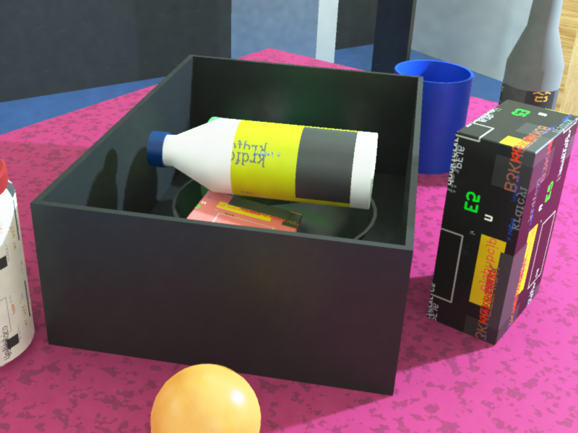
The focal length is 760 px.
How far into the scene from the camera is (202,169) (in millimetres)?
608

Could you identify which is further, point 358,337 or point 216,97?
point 216,97

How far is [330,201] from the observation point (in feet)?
1.989

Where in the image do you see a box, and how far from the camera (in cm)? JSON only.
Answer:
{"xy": [499, 216], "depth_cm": 55.1}

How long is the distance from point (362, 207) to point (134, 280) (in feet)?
0.630

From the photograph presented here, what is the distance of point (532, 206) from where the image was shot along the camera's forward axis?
1.823ft

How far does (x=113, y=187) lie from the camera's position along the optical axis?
65.0 cm

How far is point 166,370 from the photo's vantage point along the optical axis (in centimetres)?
55.1

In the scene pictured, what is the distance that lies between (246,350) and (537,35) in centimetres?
47.3

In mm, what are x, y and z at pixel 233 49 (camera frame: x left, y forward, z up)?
(193, 2607, 577)

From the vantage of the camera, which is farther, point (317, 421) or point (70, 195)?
point (70, 195)

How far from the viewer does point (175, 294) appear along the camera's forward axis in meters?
0.530

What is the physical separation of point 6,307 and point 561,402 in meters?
0.397

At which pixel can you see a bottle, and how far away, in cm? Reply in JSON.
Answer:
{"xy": [273, 161], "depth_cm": 59.4}

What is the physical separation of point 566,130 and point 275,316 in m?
0.258

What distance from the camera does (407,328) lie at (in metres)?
0.610

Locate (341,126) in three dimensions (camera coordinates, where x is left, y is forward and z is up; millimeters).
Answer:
(-59, 850, 101)

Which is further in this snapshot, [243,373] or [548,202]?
[548,202]

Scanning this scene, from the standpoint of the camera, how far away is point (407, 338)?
0.598 m
